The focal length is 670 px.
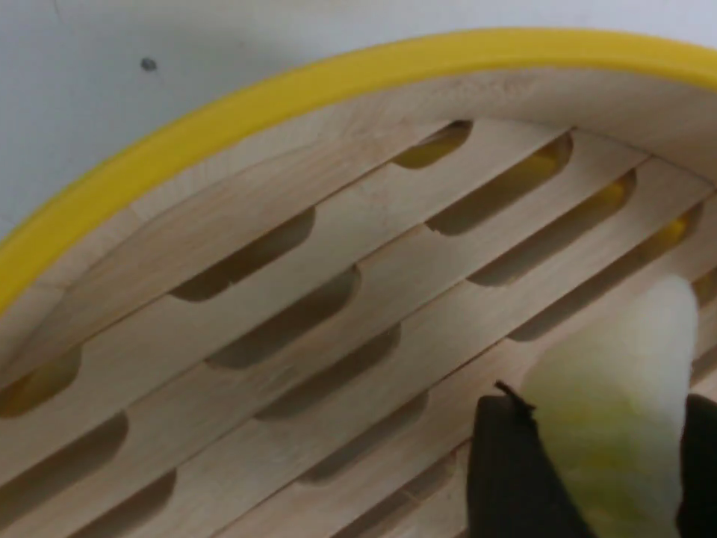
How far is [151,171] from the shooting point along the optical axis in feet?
0.32

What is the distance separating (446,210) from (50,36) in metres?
0.10

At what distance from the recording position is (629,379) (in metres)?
0.12

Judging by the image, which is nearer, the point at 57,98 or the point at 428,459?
the point at 428,459

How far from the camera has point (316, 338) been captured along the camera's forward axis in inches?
5.02

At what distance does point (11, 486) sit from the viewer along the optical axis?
4.52 inches

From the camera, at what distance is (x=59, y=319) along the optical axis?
11.6cm

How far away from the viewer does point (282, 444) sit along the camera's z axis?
125 millimetres

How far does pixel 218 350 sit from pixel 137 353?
0.01m

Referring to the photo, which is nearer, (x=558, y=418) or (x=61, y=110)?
(x=558, y=418)

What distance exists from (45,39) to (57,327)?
0.250ft

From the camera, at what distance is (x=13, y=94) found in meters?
0.15

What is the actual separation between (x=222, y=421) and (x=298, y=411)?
0.046ft

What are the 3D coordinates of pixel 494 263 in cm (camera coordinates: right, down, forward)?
(2.7, -0.1, 13.8)

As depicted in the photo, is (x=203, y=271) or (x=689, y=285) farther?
(x=689, y=285)

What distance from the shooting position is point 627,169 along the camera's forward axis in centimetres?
14.6

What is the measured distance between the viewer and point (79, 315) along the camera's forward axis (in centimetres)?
11.7

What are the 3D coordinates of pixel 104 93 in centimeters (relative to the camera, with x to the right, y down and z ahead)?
(-5.9, -4.1, 15.6)

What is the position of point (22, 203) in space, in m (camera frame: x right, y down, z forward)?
(-0.075, -0.015, 0.150)
